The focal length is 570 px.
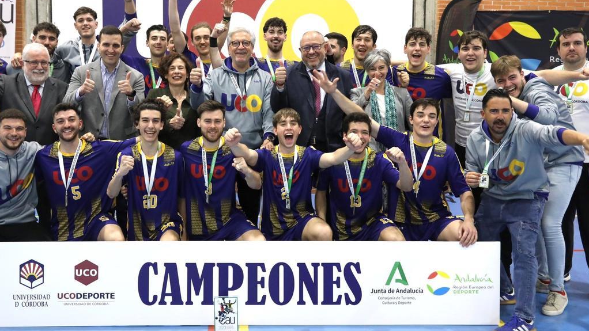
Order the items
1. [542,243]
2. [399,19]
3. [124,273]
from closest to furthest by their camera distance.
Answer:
[124,273]
[542,243]
[399,19]

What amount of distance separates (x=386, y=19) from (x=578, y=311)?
22.0 feet

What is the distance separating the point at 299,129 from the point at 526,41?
7.28 meters

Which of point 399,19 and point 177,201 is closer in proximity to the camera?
point 177,201

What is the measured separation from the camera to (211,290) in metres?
4.21

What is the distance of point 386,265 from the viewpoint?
4.27m

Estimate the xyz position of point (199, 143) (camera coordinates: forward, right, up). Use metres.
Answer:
(4.83, -0.80, 0.19)

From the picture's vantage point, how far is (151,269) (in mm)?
4159

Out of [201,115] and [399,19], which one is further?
[399,19]

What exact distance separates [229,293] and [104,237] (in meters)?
1.17

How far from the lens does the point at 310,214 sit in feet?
16.1

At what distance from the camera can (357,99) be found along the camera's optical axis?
5295mm

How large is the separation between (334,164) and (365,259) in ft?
2.89

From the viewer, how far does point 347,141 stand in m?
4.48

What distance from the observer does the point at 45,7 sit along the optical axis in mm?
9813

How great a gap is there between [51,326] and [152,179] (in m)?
1.32

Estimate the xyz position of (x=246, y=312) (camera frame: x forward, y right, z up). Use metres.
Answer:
(4.27, -0.35, -1.09)

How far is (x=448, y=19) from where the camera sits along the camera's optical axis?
1047cm

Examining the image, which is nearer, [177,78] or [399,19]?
[177,78]

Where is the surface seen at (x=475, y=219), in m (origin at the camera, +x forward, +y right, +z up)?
(4.82, 1.50, -0.44)

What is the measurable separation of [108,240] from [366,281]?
2.02m

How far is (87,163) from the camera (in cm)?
471

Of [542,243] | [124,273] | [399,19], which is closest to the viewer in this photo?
[124,273]
